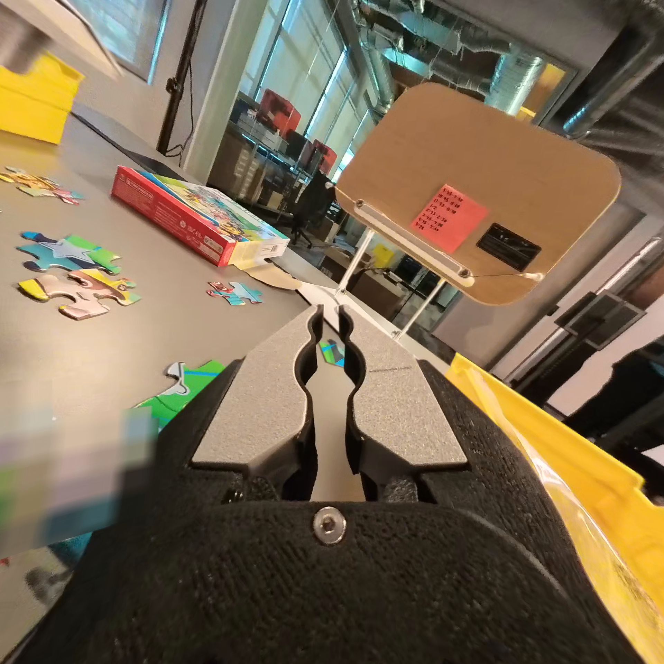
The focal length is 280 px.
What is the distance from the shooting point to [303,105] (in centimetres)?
457.1

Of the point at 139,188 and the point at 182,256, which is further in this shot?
the point at 139,188

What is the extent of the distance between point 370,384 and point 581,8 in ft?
10.78

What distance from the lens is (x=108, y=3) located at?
7.166 ft

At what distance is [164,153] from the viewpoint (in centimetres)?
89.6

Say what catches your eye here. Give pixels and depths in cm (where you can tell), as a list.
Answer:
- yellow bin [539,449]
- brown board [478,201]: 39.8 cm

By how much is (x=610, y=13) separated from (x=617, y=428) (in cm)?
273.7

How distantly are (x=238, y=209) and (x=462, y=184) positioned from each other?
1.271ft

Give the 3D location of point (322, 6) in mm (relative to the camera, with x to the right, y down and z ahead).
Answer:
(-127, -4352, 3724)

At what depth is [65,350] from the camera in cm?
17.0

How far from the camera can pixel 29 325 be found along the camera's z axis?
17.0 centimetres

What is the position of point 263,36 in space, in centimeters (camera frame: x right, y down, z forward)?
(-82.5, -353.4, 333.2)

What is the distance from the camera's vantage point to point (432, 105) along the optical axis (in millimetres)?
434

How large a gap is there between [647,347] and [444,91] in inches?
95.42

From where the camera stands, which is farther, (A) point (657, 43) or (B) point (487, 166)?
(A) point (657, 43)

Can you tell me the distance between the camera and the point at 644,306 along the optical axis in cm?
213.5

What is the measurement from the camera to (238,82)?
295.5 cm
